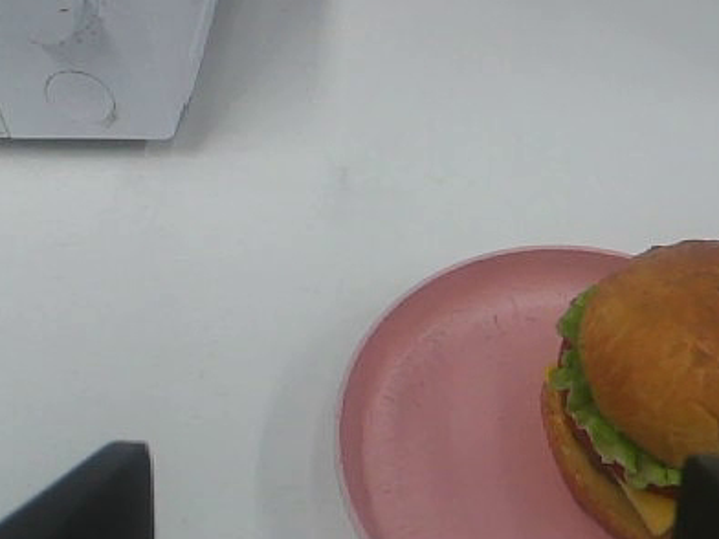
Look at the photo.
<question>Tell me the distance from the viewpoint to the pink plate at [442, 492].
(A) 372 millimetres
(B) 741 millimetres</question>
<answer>(A)</answer>
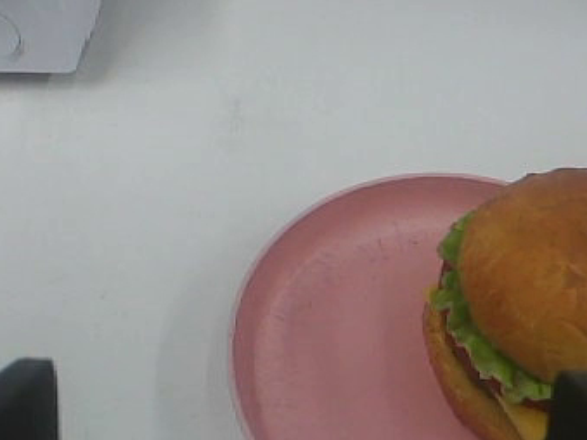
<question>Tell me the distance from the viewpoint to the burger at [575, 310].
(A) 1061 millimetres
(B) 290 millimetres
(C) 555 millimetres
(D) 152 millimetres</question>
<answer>(B)</answer>
